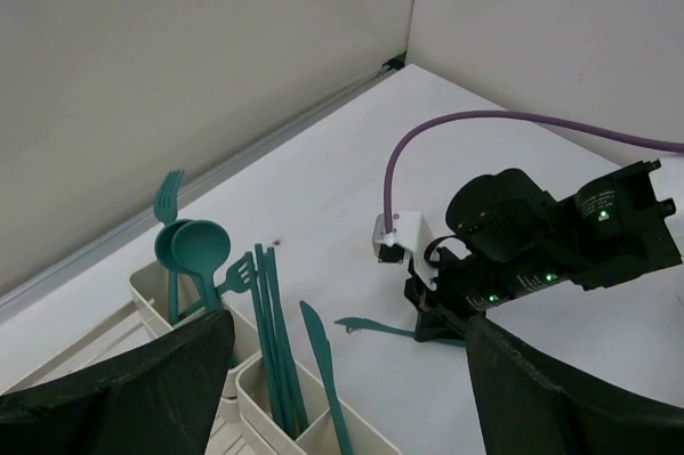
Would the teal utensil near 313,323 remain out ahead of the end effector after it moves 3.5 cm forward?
Yes.
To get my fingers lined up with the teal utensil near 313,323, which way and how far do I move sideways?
Left: 28 mm.
